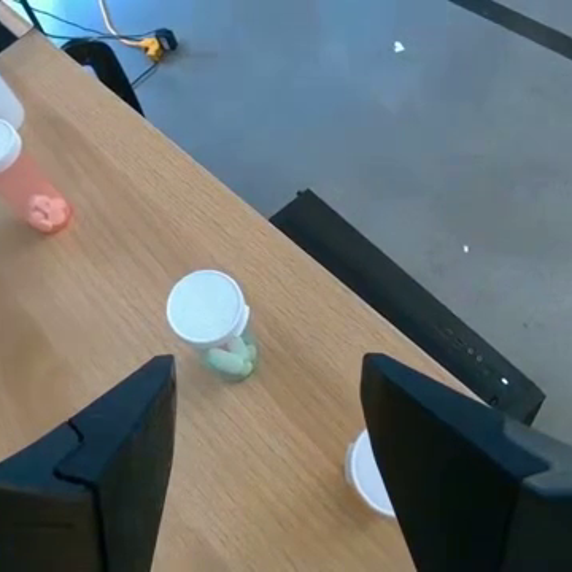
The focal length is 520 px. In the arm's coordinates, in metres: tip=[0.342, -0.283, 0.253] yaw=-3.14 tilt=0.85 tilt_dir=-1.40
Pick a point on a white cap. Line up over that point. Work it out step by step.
White cap: pixel (213, 323)
Going straight down, the gripper lands at: (306, 456)
Offset right in the image ≈ -0.026 m
Offset up in the image ≈ 0.034 m
Image right, in the arm's axes = (cos(yaw), sin(yaw)) = (cos(-3.14), sin(-3.14)) = (-1.000, -0.002)
Image up, in the arm's axes = (-sin(yaw), cos(yaw)) = (0.002, -1.000)
Move = offset right * image right + offset up * image up = -0.026 * (-1.000, -0.002) + 0.034 * (0.002, -1.000) = (0.026, -0.034) m
New position = tip + move = (0.342, -0.283) + (0.026, -0.034) = (0.368, -0.317) m
Distance to move = sqrt(0.026^2 + (-0.034)^2) = 0.043 m
Already lined up (within 0.02 m)? 0.043 >= 0.02, so no
